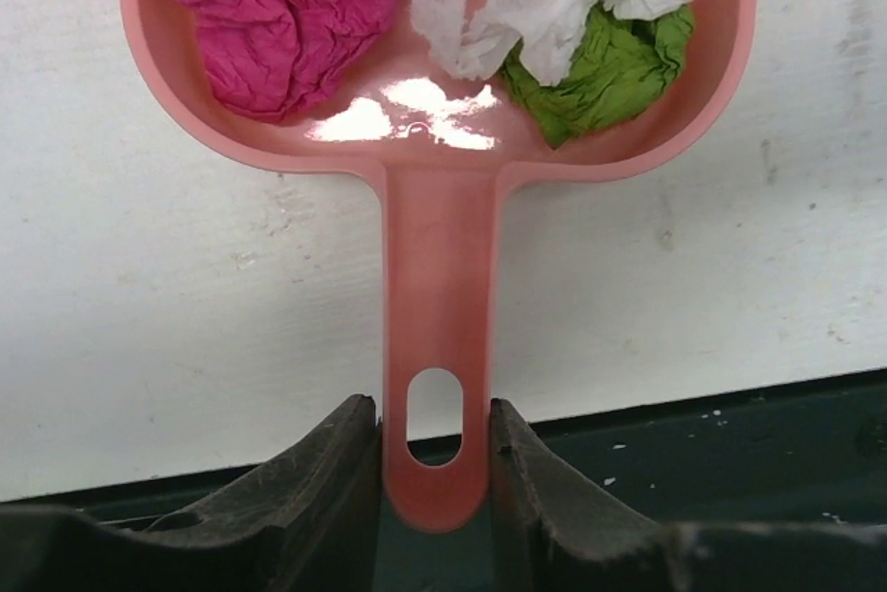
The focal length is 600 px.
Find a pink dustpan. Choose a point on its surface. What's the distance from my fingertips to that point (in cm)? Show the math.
Where the fingertips would meet: pixel (432, 408), depth ≈ 14.9 cm
Pink dustpan: pixel (417, 131), depth ≈ 14.8 cm
Forward = object depth - fingertip depth = 14.8 - 14.9 = -0.1 cm
Right of the fingertips ≈ -0.4 cm
Down from the fingertips ≈ -6.9 cm
Total distance = √(forward² + right² + down²) = √((-0.1)² + (-0.4)² + (-6.9)²) = 6.9 cm
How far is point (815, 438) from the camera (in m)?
0.22
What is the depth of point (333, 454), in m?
0.10
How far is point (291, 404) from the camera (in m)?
0.21
